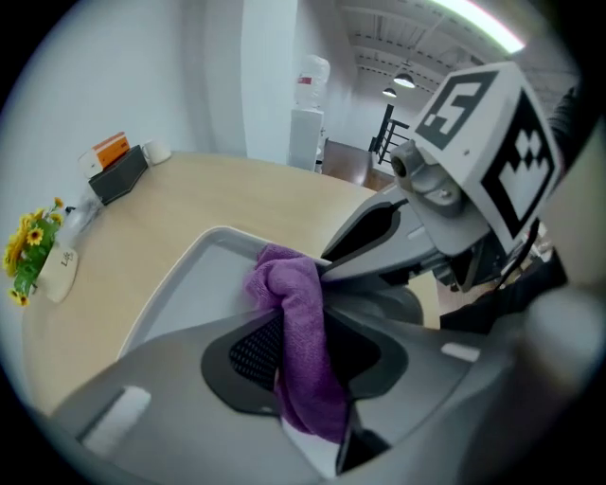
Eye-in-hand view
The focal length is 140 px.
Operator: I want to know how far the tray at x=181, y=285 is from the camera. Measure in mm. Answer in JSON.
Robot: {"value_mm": 119}
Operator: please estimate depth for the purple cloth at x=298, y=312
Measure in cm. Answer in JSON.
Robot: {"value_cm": 8.7}
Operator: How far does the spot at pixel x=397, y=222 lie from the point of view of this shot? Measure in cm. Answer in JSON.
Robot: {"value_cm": 9.8}
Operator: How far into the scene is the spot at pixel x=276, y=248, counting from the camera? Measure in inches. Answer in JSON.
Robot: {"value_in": 5.0}
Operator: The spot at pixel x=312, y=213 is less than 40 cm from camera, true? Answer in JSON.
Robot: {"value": true}
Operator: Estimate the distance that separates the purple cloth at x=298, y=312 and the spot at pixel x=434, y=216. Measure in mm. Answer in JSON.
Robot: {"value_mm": 107}
